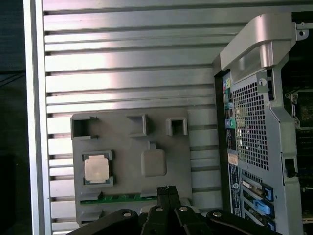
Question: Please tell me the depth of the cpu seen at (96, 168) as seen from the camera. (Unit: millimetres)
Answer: That's 345 millimetres.

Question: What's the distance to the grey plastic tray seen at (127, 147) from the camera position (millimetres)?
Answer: 364 millimetres, roughly.

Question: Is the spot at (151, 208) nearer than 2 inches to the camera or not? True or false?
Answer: false

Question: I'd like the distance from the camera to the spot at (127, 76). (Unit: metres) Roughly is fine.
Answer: It's 0.37 metres away.

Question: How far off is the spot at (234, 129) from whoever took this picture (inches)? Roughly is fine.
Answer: Approximately 13 inches.

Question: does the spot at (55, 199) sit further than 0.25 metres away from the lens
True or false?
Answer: true

